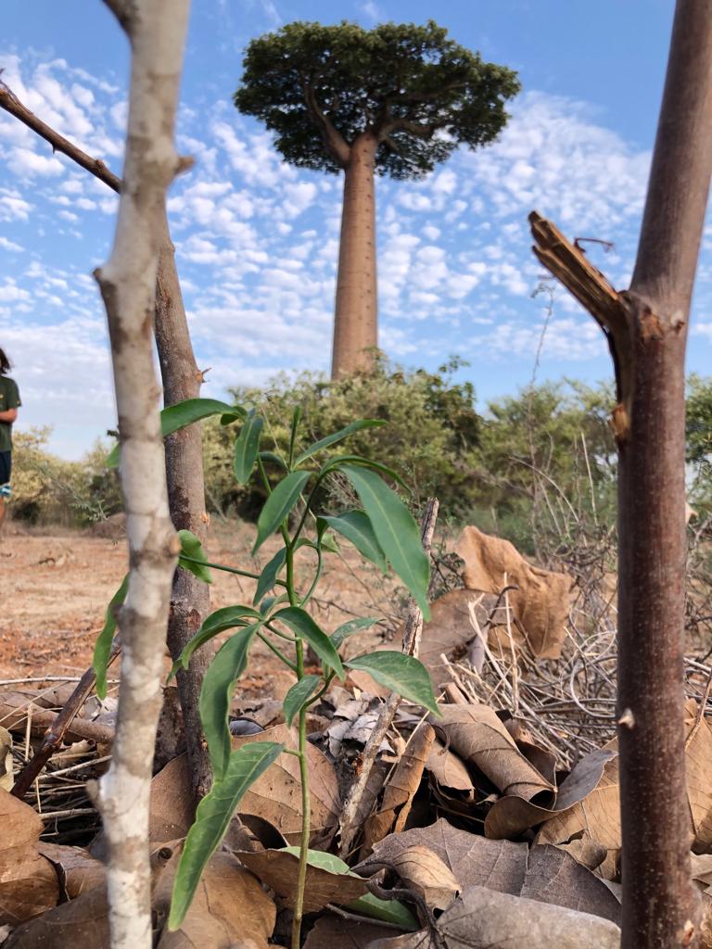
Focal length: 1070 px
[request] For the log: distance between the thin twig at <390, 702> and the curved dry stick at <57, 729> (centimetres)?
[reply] 21.8 centimeters
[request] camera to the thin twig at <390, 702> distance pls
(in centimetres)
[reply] 68.1 centimeters
